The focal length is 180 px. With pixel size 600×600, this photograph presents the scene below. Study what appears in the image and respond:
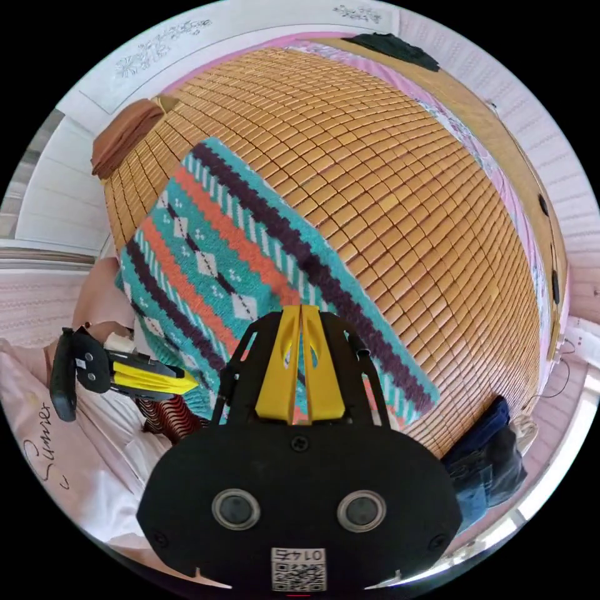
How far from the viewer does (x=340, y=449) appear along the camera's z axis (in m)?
0.042

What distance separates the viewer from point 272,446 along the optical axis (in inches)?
1.70

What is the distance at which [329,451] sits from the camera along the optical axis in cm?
4.2
